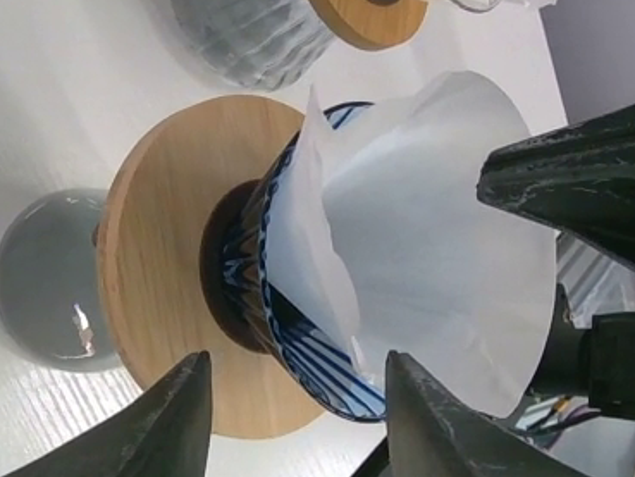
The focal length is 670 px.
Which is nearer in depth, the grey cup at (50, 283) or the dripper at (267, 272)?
dripper
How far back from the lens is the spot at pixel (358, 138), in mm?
180
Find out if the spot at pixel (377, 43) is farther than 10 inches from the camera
yes
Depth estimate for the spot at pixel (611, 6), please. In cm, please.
75
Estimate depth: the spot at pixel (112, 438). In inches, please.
4
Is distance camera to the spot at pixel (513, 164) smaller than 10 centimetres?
no
